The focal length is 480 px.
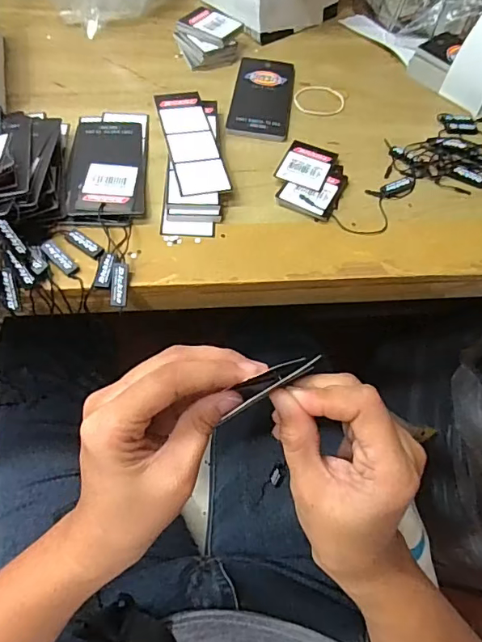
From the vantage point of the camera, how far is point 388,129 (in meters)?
0.406

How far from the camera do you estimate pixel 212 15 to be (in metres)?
0.446

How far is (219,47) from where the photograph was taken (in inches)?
17.12

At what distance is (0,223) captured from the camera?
28.2cm

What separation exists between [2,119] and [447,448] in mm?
817

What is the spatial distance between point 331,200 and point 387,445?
20.7 cm

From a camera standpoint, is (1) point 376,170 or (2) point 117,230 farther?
(1) point 376,170

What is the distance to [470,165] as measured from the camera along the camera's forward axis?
0.388 meters

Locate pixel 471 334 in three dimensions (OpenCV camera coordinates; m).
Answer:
(0.432, 0.025, 0.898)

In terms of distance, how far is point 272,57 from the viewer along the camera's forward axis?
0.457 meters

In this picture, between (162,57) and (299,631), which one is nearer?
(299,631)

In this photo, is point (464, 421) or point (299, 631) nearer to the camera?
point (299, 631)

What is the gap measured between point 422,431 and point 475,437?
0.479 ft

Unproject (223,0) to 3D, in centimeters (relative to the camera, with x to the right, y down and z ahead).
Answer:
(-1.7, -32.0, 47.8)

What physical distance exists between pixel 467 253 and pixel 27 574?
0.334m

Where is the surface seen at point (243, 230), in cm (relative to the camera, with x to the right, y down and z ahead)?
(0.1, -6.4, 33.8)

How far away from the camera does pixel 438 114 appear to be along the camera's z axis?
425 millimetres

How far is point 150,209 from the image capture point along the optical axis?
337 mm

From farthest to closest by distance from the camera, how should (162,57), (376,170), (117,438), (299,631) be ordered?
1. (162,57)
2. (376,170)
3. (299,631)
4. (117,438)

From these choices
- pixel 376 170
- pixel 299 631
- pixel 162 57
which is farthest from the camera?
pixel 162 57

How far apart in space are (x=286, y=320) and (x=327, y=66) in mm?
275

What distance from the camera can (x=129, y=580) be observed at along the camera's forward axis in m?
0.378

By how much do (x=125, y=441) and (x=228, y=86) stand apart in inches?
13.39
